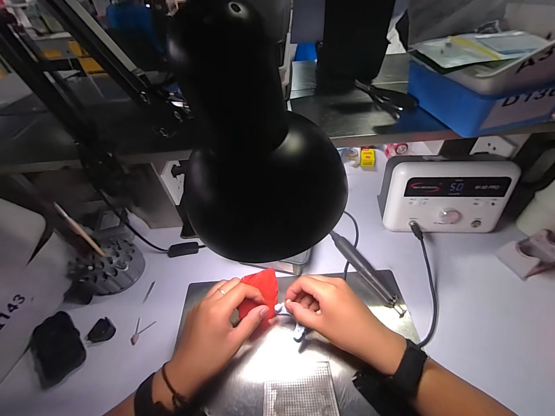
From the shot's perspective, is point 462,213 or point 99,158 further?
point 462,213

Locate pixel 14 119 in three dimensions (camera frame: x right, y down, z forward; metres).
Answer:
(-0.759, -0.257, 0.714)

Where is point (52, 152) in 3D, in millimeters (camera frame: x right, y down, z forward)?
(-800, -200, 879)

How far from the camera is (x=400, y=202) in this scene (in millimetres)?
487

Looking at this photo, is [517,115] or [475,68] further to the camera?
[517,115]

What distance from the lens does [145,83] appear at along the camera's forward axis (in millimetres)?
203

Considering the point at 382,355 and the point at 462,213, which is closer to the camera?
the point at 382,355

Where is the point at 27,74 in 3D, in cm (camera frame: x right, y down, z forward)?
(-27.3, -14.6, 26.9)

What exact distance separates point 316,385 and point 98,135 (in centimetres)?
47.2

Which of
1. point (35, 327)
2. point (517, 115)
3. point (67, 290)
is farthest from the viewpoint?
point (67, 290)

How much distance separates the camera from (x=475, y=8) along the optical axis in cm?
37.9

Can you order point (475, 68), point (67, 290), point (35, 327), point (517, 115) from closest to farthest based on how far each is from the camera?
point (475, 68), point (517, 115), point (35, 327), point (67, 290)

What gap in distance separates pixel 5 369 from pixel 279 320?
43.3 cm

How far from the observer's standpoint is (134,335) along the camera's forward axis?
420mm

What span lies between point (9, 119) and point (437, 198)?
111.4 centimetres

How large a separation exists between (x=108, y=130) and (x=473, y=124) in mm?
512

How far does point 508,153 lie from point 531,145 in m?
0.035

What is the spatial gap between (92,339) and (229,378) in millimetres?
247

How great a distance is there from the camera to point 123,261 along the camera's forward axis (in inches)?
18.42

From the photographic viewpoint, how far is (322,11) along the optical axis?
18.04 inches

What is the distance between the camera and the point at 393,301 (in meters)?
0.427

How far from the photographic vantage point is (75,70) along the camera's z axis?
300 millimetres

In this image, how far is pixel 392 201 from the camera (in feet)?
1.632
